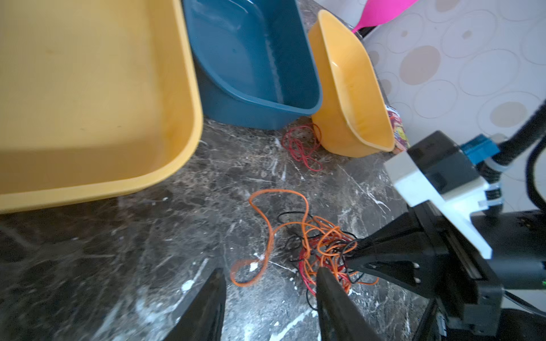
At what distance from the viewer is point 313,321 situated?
218 mm

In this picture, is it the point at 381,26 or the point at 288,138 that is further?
the point at 381,26

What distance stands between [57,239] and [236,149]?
155 millimetres

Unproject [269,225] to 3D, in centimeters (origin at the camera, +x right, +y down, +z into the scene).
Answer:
(-0.1, 5.9, 22.0)

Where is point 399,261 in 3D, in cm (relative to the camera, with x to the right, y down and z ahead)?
(13.5, 8.9, 20.0)

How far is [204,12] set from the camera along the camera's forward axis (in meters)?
0.252

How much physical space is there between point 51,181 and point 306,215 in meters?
0.237

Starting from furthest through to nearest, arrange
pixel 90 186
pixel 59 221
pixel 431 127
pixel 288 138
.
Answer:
pixel 431 127, pixel 288 138, pixel 59 221, pixel 90 186

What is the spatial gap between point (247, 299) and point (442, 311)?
0.569ft

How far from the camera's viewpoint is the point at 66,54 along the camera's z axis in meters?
0.151

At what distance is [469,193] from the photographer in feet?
0.429

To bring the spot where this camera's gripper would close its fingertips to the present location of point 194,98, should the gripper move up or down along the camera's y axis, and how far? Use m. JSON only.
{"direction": "up", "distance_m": 0.099}

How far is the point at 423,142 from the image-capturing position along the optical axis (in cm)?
14.3

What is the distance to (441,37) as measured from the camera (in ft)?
1.813

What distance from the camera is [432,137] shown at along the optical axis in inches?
5.51

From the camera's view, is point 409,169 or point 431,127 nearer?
point 409,169

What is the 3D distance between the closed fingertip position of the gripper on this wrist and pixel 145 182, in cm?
8.1

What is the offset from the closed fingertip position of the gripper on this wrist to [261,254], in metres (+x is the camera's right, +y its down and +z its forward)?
(-0.009, 0.033, 0.110)

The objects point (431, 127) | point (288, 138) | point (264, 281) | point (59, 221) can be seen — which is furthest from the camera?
point (431, 127)

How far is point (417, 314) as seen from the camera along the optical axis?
0.348 meters

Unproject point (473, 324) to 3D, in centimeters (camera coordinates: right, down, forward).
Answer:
(15.8, 11.2, 14.8)

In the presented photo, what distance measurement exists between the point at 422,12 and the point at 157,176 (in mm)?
834

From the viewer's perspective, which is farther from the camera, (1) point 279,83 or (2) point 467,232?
(1) point 279,83

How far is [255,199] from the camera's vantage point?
0.219 meters

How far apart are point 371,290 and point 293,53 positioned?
35.2cm

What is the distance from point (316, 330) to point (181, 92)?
0.870 ft

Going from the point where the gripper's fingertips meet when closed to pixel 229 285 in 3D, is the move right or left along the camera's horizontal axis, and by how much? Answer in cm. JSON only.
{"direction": "left", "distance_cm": 3.7}
